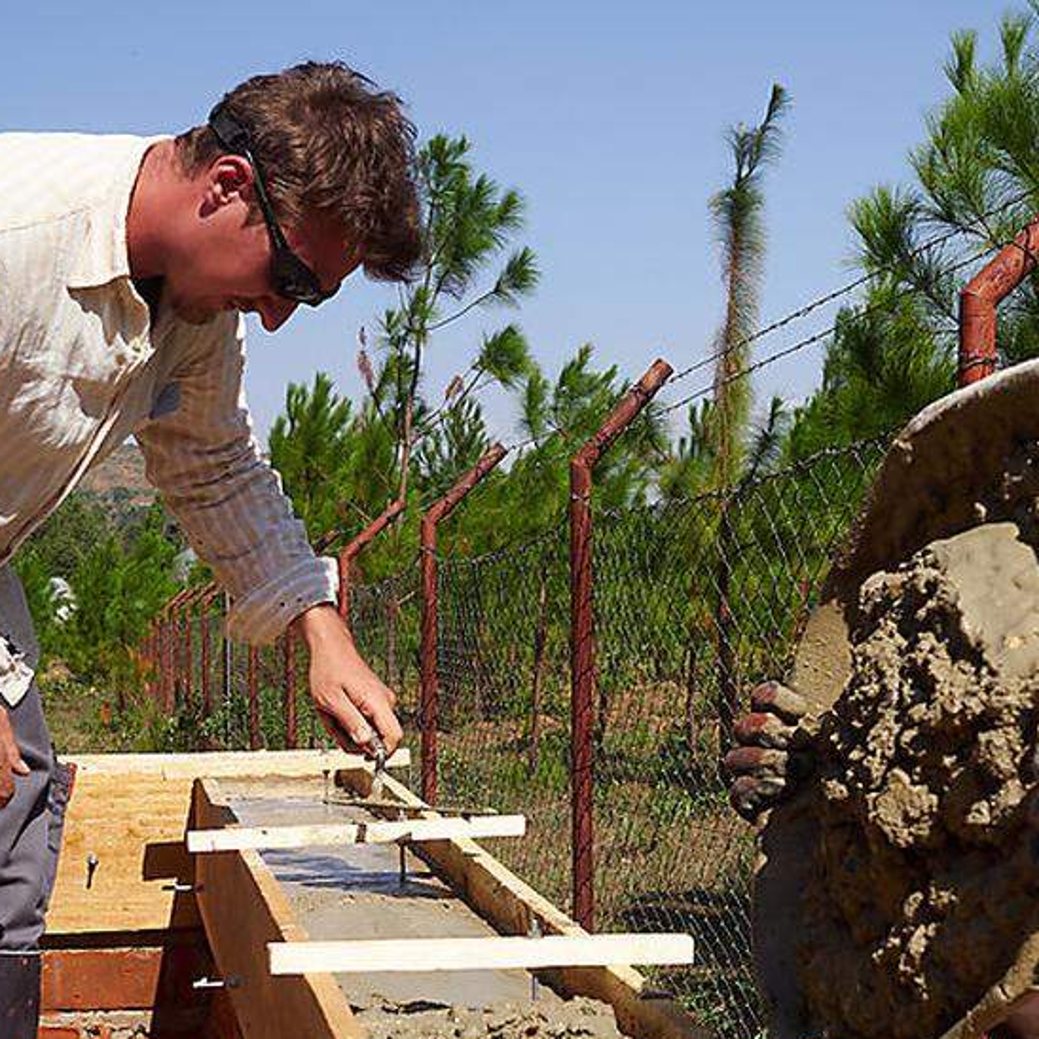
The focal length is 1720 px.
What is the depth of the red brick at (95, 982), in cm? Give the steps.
Edge pixels: (44, 978), (158, 978)
Physical span ≈ 32.9 cm
Apparent span = 158 − 44 = 114 px
Depth = focal length × physical span ÷ apparent span = 1720 × 32.9 ÷ 114 = 496.4 cm
